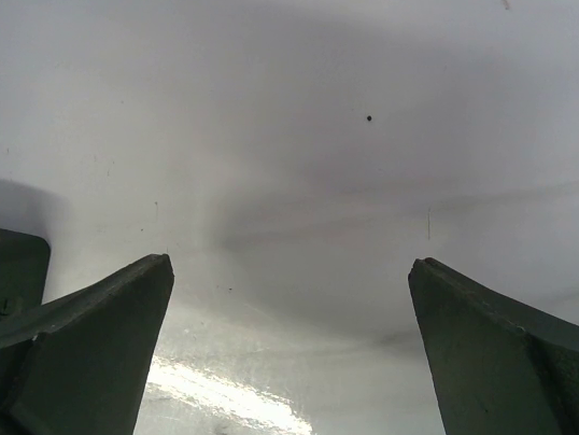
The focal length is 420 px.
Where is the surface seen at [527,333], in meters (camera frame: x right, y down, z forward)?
(0.044, 0.022, 0.077)

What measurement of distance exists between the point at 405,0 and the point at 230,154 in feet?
0.303

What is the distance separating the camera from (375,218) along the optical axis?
16.8 cm

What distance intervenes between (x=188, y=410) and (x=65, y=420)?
0.098 meters

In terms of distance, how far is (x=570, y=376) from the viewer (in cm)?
5.9

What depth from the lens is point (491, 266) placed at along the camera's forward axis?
0.165 meters

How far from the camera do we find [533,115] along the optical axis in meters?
0.162

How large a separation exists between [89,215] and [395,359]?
5.46 inches

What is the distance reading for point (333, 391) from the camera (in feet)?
0.561

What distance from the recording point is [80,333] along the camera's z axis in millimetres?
92

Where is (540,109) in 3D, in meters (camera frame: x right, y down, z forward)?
(0.098, -0.042, 0.162)

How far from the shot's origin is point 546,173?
16.2cm

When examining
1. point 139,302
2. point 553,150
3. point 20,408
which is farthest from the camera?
point 553,150

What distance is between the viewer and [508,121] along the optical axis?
163mm

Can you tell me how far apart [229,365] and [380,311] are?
2.58 inches

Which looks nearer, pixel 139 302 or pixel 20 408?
pixel 20 408

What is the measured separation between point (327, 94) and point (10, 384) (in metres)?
0.139

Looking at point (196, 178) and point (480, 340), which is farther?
point (196, 178)

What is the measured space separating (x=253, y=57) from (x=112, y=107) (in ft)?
0.203

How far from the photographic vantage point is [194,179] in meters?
0.173

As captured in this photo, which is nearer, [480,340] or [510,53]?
[480,340]

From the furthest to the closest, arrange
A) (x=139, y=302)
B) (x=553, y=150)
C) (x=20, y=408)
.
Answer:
(x=553, y=150) → (x=139, y=302) → (x=20, y=408)

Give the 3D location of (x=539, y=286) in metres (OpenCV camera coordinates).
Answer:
(0.099, 0.027, 0.163)
